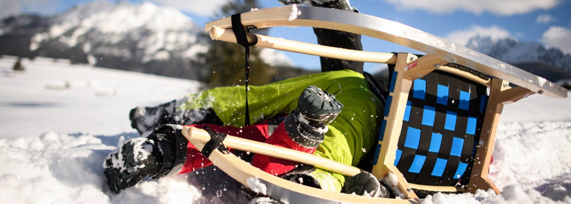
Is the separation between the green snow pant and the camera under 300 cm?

Yep

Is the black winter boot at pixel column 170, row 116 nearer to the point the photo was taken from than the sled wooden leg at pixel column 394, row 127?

Nope

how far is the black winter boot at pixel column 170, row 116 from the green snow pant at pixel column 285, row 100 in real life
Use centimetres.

42.8 cm

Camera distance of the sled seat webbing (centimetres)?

112.5 cm

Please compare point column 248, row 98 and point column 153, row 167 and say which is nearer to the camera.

Point column 153, row 167

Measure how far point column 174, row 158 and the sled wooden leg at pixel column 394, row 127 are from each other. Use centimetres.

56.6 cm

